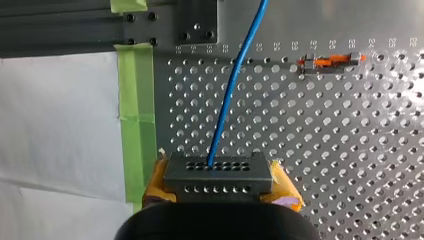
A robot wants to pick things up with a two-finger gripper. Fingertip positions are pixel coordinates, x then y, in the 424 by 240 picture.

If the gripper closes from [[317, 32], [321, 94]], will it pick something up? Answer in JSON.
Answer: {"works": true}

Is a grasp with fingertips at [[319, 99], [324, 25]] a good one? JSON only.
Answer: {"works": true}

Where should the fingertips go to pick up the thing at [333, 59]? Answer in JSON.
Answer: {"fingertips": [[321, 42], [323, 85]]}

